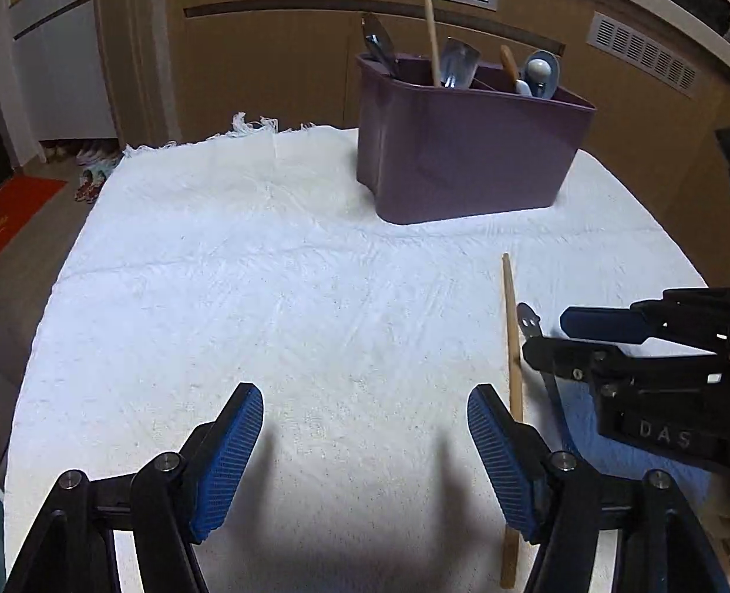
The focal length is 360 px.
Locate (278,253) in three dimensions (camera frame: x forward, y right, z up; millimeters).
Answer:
(227, -56, 27)

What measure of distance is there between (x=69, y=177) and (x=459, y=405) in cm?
184.7

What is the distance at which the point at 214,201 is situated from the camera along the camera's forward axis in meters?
0.26

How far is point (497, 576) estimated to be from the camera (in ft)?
0.38

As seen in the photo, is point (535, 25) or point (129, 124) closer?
point (535, 25)

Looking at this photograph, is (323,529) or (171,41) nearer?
(323,529)

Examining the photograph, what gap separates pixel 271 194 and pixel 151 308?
12.8cm

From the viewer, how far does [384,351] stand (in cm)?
18.8

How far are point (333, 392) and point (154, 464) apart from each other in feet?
0.35

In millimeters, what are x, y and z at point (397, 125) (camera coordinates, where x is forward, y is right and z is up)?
(201, 19, 103)

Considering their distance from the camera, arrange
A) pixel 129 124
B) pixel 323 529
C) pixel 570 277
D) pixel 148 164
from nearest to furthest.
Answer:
1. pixel 323 529
2. pixel 570 277
3. pixel 148 164
4. pixel 129 124

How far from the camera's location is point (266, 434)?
153 mm

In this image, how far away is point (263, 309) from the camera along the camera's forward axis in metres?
0.20

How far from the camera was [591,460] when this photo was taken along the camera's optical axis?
0.15m

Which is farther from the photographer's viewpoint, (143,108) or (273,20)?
(143,108)

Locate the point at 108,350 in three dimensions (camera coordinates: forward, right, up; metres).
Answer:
(0.169, -0.147, -0.031)

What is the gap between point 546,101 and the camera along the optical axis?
203mm

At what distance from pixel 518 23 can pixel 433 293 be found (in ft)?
2.18

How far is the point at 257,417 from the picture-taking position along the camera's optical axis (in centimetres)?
11.7

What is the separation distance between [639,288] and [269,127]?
1.249 ft

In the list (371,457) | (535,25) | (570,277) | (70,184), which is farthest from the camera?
(70,184)

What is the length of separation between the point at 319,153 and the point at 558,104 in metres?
0.21

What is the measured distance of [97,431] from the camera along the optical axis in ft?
0.45
